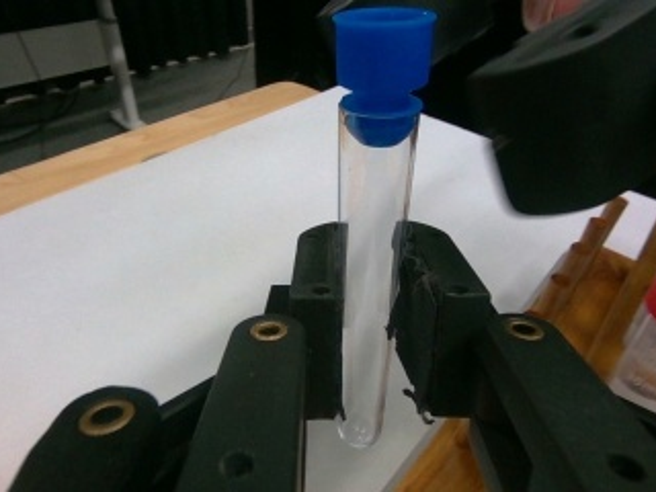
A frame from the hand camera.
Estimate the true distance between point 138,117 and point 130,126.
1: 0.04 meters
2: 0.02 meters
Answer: 1
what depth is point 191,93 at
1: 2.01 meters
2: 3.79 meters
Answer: 1
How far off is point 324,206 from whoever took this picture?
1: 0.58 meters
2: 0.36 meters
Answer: 2
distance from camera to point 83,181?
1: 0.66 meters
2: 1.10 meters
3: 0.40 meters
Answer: 3
